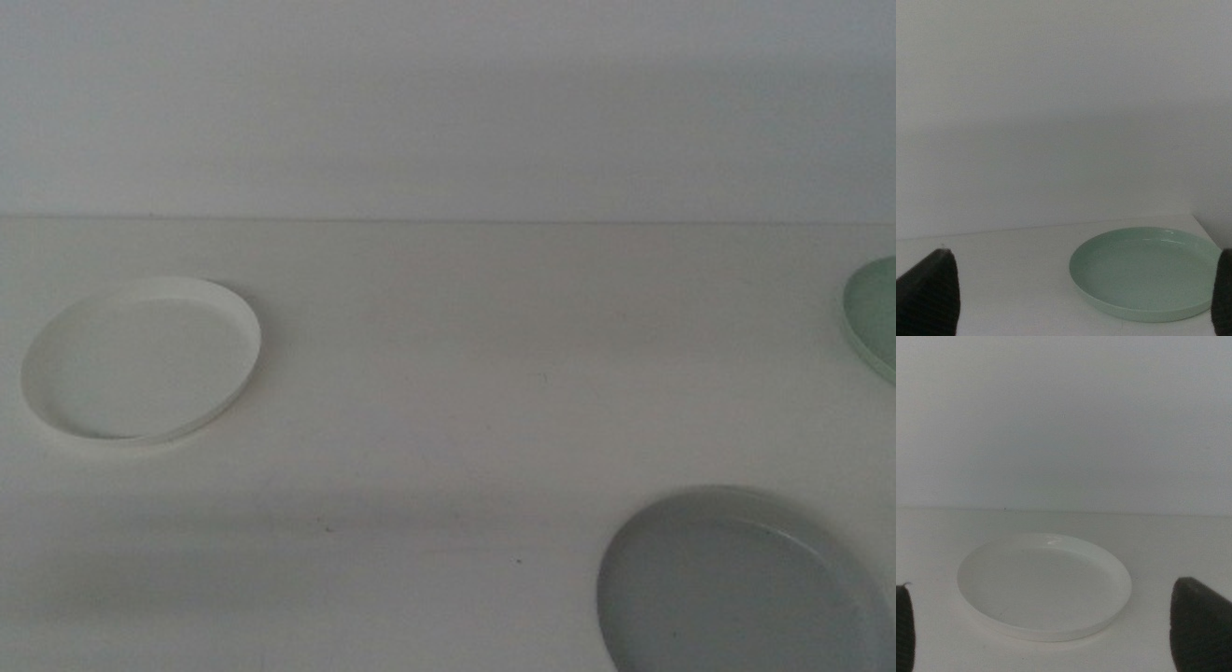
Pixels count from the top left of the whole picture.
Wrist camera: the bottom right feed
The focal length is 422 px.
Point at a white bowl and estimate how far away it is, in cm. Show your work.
Location: (1044, 583)
Edges: (957, 571), (1126, 602)
Size in pixels = √((1126 - 957)² + (602 - 571)²) = 172 px
True size ≈ 18.7 cm
Distance = focal length × true size / size in pixels = 422 × 18.7 / 172 = 45.9 cm
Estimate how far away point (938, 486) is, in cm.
64.5
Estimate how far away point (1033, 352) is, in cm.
56.2
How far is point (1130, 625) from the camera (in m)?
0.418
